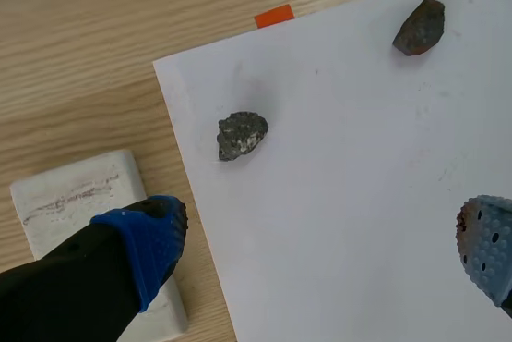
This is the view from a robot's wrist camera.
Suppose a camera move to centre the dark mineral at 421,31 is too small. Which side of centre will the dark mineral at 421,31 still be on, left or right?
a. left
b. right
=> b. right
Turning the photo upside down by spinning it 180 degrees, on which side would the dark mineral at 421,31 appear, right or left?
a. left
b. right
=> a. left
